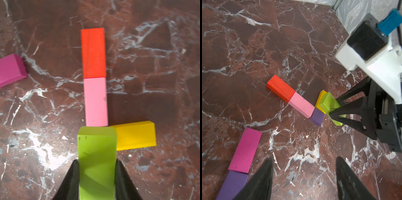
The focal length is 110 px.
The sideways correction needed to align the end effector with the magenta bar at pixel 245,150 is 9.5 centimetres to the left.
Projected onto the approach axis, the distance from the fingertips to the magenta bar at pixel 245,150 comes to 6.4 centimetres.
